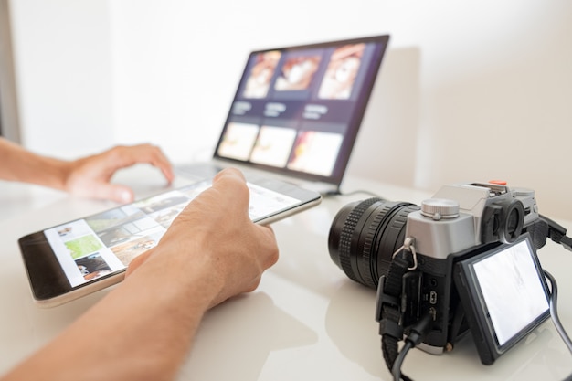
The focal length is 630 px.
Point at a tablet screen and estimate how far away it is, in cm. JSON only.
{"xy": [135, 229], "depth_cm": 48.8}
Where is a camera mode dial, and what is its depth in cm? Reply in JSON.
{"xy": [439, 208], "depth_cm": 36.4}
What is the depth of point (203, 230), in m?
0.394
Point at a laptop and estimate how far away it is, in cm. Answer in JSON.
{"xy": [298, 113], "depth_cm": 76.4}
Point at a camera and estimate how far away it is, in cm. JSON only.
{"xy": [432, 251], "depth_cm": 36.1}
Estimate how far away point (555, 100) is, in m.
0.612
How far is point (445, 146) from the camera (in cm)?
72.1
